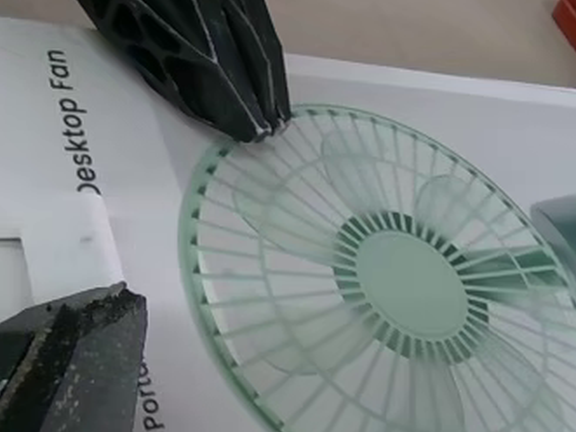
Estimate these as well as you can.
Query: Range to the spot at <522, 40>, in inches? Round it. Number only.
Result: 18
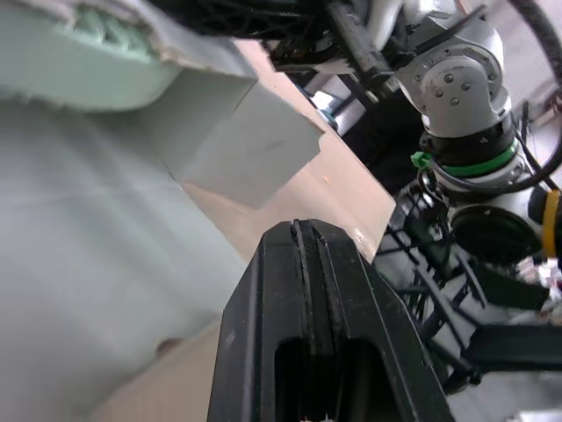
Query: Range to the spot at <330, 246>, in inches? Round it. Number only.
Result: 3
